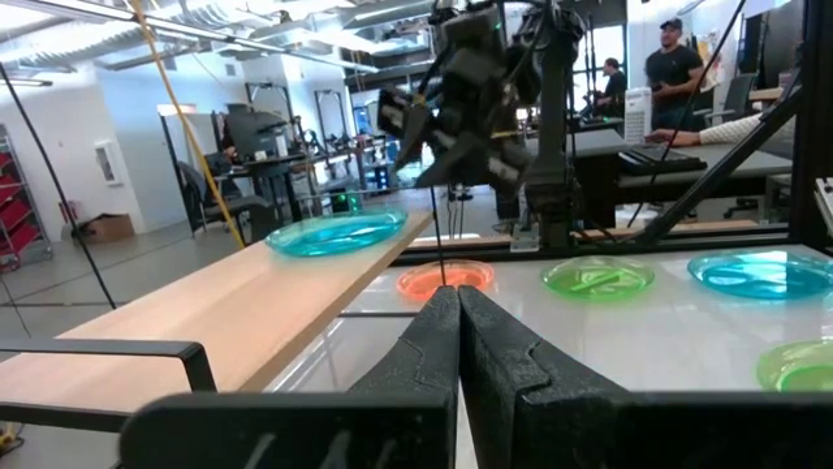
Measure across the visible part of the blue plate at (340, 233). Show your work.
Actual size: about 15.6 cm
Edge pixels: (267, 243), (401, 225)
Apparent size = sqrt((401 - 267)^2 + (243 - 225)^2) = 135 px
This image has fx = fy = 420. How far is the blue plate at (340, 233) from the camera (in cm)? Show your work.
Distance = focal length * actual size / apparent size = 420 * 15.6 / 135 = 48.5 cm
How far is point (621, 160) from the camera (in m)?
1.046
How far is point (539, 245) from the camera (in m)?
0.759
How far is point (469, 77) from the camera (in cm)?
41.1
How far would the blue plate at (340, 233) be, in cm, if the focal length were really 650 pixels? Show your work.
Distance = focal length * actual size / apparent size = 650 * 15.6 / 135 = 75.1 cm
